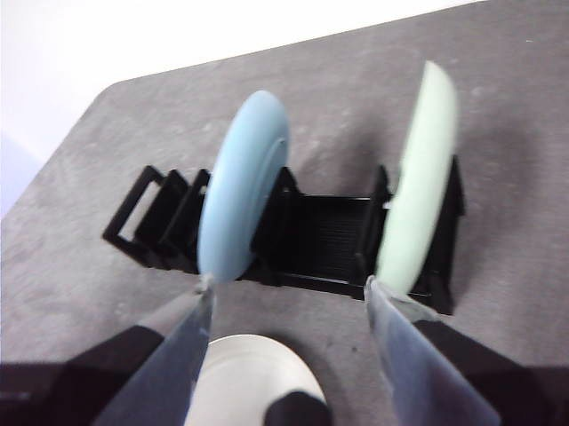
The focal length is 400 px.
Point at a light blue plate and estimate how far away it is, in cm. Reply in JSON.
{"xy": [252, 157], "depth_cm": 32.4}
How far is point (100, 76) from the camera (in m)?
0.999
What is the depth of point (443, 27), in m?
0.593
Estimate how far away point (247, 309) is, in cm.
44.7
